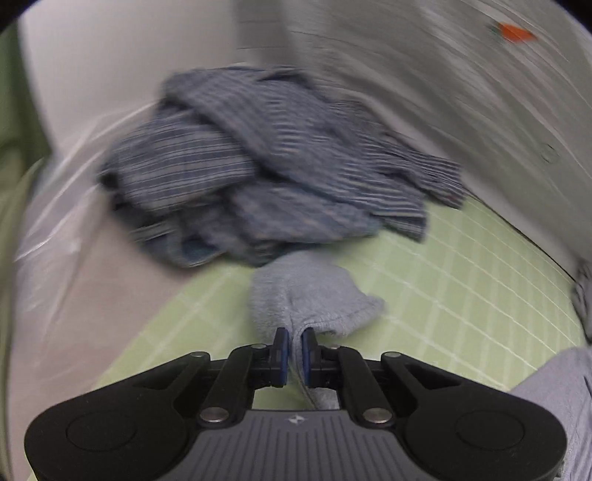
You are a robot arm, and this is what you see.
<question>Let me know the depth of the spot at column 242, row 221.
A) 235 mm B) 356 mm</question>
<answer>A) 235 mm</answer>
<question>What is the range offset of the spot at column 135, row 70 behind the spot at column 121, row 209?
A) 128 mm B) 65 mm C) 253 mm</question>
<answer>B) 65 mm</answer>
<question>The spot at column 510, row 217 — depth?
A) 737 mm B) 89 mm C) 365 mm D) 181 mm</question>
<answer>C) 365 mm</answer>
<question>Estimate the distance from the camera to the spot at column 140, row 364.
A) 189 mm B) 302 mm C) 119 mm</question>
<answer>A) 189 mm</answer>
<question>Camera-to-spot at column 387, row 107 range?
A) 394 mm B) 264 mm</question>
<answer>A) 394 mm</answer>
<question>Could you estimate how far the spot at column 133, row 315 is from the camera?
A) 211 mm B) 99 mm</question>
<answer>A) 211 mm</answer>
